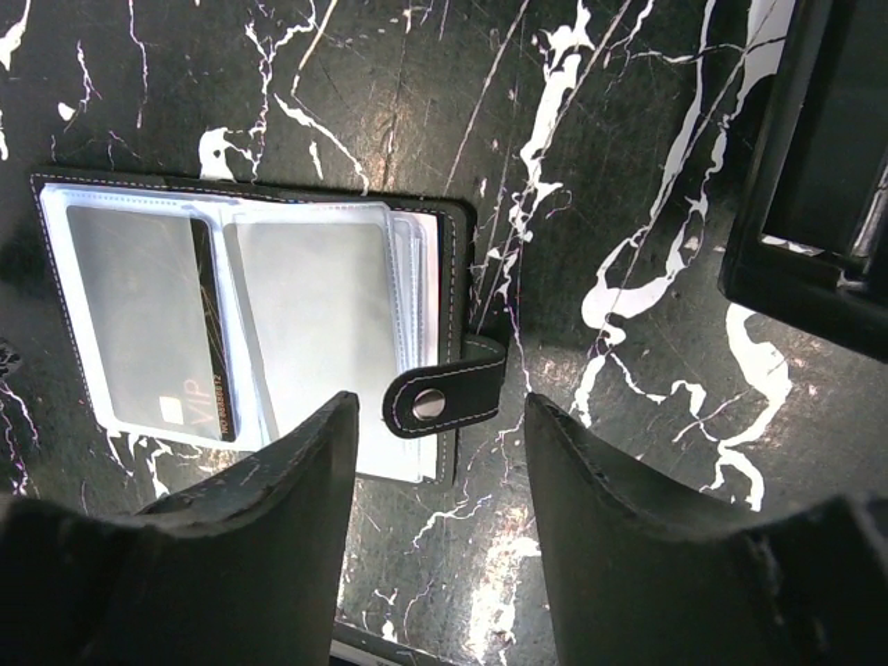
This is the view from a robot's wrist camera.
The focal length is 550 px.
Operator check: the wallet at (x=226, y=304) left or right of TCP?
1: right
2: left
2
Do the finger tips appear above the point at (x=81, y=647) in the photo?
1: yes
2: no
1
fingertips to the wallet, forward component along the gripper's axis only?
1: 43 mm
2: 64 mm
1
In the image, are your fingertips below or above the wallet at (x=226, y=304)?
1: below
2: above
1
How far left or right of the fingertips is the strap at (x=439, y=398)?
1 mm to the left
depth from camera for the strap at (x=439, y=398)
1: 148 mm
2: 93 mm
1
